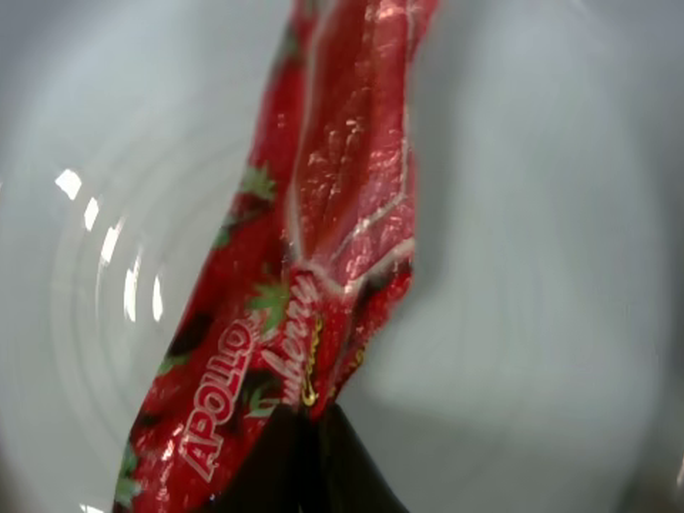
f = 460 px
From this vantage point, how far off is the spot at pixel (x=261, y=138) (centimetres)? Leave out the unit.
9.4
The spot at pixel (x=304, y=399): more than 5 cm from the lens or not? (Y/N)
Y
Please tell me the depth of the spot at pixel (x=466, y=76) as seen from the camera. Report lengths in centimetres. Leave out the unit.
9.5
Can you tell how far the spot at pixel (x=203, y=485) is from the camera (centimetres)? Leave out the unit.
9.0
What's the depth to the spot at pixel (x=552, y=372) (centimetres)? Leave out the unit.
9.4
Checking: how far is the spot at pixel (x=466, y=76) from the spot at pixel (x=227, y=371) (centimetres)? Leave out the unit.
7.6
